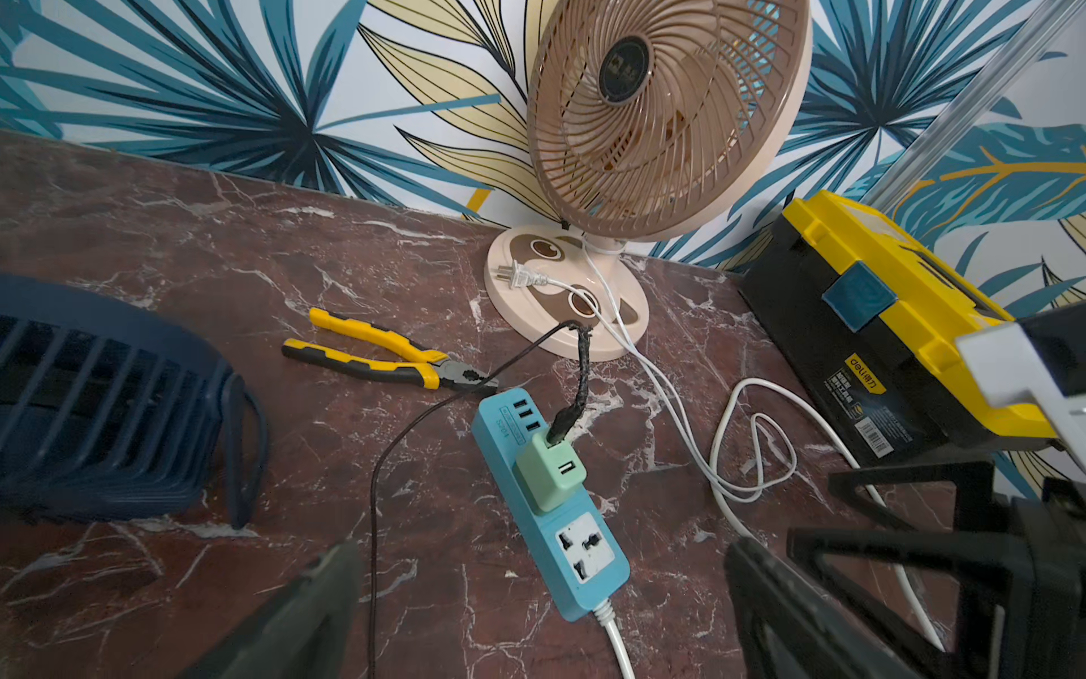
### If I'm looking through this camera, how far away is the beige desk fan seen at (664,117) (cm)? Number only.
29.7

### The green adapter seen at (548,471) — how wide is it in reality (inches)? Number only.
1.8

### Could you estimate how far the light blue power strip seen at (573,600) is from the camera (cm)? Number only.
24.6

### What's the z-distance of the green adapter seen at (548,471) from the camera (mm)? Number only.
244

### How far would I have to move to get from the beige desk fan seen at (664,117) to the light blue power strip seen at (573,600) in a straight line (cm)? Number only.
33.3

